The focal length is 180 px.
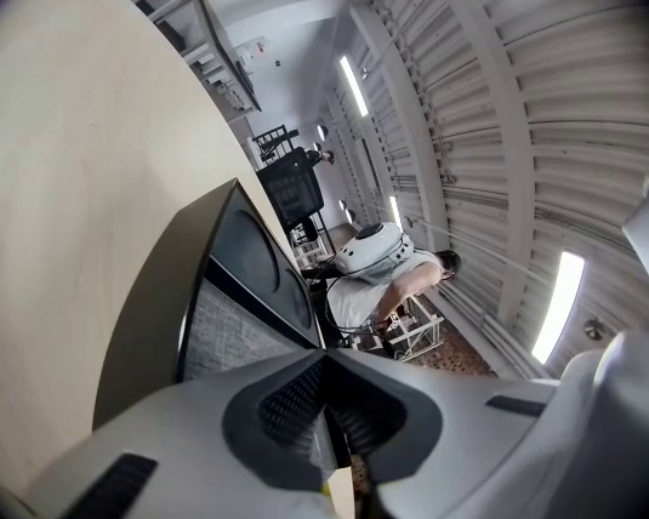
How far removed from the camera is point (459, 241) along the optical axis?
2.743 meters

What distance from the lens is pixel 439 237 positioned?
9.731 ft

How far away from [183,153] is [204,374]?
0.268 metres

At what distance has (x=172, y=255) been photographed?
0.377 ft

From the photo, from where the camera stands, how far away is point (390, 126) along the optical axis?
293.5 cm

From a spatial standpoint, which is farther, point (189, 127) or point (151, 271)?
point (189, 127)

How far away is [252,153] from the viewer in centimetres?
346.3

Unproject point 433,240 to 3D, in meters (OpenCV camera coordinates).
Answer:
(1.964, -0.338, 2.996)

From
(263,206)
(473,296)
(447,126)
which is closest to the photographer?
(263,206)

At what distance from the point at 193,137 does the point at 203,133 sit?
51mm

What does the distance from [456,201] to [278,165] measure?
9.182 feet

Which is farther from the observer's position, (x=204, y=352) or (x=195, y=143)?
(x=195, y=143)

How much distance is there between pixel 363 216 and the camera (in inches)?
188.90

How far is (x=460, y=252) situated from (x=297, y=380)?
365.1 cm

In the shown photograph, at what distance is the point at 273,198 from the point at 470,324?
3.519 m

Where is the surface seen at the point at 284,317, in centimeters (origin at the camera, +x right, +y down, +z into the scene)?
(-4.1, 5.9, 17.8)

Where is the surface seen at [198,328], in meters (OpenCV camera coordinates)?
(-0.071, 0.039, 0.087)

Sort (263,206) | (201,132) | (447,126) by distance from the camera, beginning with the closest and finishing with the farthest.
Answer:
(201,132)
(263,206)
(447,126)

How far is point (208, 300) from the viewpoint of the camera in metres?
0.104

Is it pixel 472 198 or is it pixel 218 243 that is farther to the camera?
pixel 472 198

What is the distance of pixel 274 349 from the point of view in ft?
0.532

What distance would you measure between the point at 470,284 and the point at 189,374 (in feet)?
12.589

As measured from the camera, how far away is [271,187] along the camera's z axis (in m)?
1.056
